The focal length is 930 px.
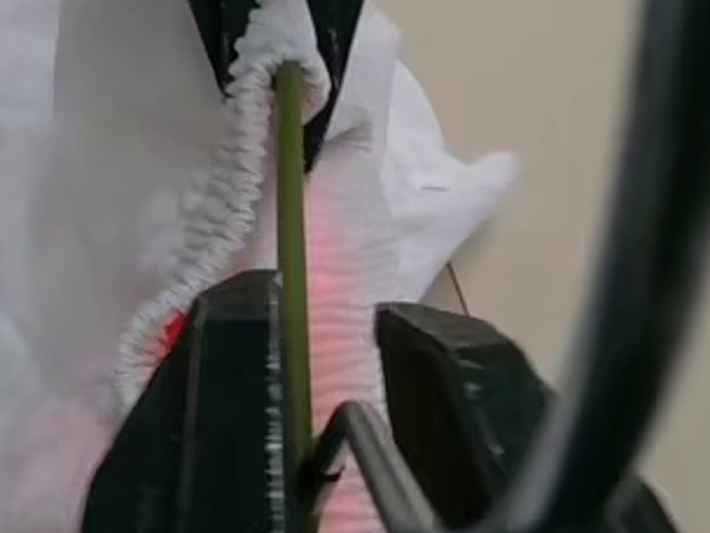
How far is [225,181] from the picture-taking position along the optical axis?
0.14 meters

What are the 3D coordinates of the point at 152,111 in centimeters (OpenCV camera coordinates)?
(-4.1, -3.2, 18.4)

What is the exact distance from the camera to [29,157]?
1.003ft

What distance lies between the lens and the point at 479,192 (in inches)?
15.21

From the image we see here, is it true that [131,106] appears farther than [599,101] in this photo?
No

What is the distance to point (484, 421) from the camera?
7.5 centimetres

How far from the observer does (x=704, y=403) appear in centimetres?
44.4

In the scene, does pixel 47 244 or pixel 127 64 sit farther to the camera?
pixel 47 244

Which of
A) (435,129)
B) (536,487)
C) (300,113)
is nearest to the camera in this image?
(536,487)

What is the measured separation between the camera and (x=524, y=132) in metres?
0.43

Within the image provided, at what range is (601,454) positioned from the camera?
0.06 meters

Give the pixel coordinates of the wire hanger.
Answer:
[293,209]

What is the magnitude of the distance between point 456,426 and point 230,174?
0.08m

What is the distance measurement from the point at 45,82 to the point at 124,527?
28.4 cm

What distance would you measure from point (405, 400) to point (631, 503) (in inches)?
0.94

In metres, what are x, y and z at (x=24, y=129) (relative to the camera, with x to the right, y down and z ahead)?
(-0.114, -0.047, 0.309)

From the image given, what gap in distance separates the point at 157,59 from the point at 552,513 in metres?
0.14

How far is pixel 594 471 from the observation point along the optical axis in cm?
6.4
